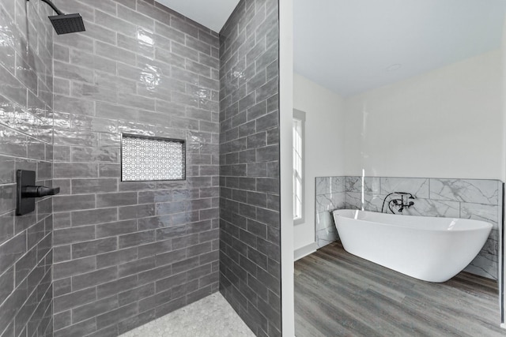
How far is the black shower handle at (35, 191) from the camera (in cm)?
83.9
